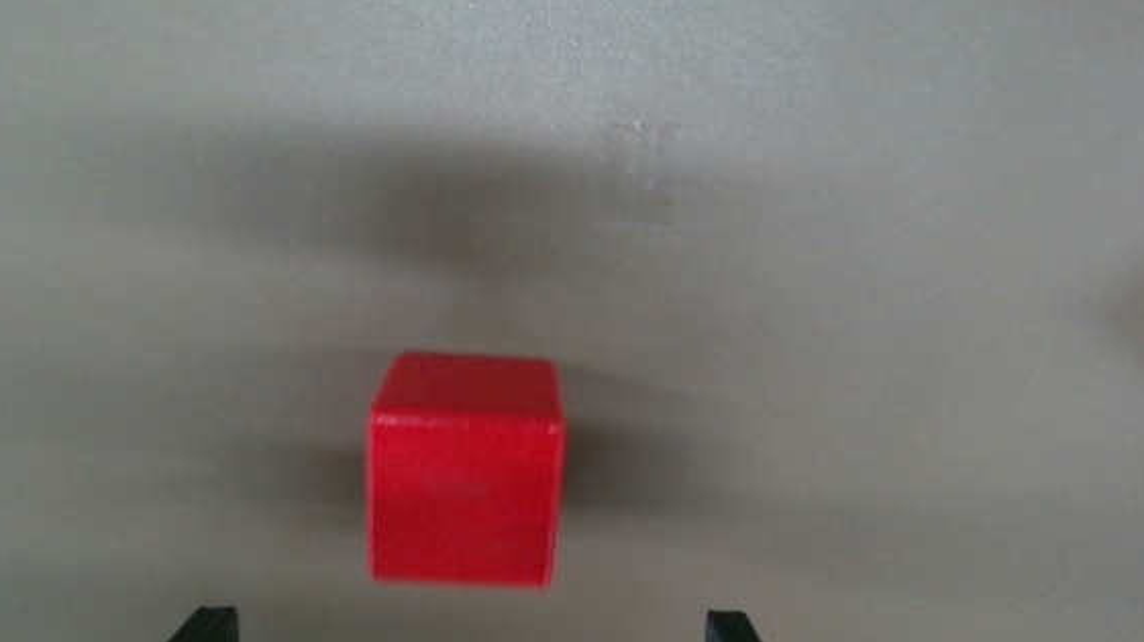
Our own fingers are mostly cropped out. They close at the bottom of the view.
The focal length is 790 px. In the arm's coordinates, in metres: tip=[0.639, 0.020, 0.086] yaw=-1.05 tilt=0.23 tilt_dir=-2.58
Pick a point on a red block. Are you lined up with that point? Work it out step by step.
Red block: pixel (465, 431)
Spot straight below the gripper: (482, 507)
Gap right in the picture ≈ -0.003 m
Gap up in the picture ≈ 0.023 m
Picture right, in the arm's axes = (cos(yaw), sin(yaw)) = (cos(-1.05), sin(-1.05)) = (0.498, -0.867)
Picture up, in the arm's axes = (-sin(yaw), cos(yaw)) = (0.867, 0.498)
Move = gap right · picture right + gap up · picture up = -0.003 · (0.498, -0.867) + 0.023 · (0.867, 0.498) = (0.018, 0.014) m
New position = tip + move = (0.639, 0.020) + (0.018, 0.014) = (0.657, 0.034) m
Distance to move = √(0.018² + 0.014²) = 0.023 m
Lined up (within 0.02 m)? 0.023 ≥ 0.02, so no
